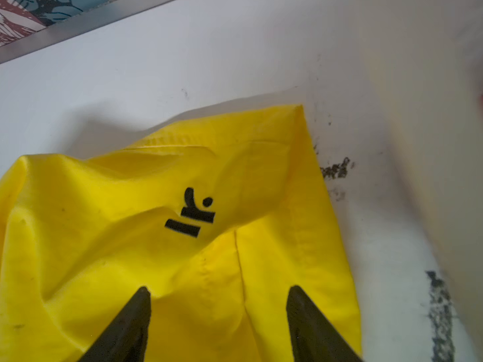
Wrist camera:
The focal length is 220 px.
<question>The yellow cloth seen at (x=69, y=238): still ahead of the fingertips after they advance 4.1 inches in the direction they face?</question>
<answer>no</answer>
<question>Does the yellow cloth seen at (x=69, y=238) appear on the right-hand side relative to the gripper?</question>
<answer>no</answer>
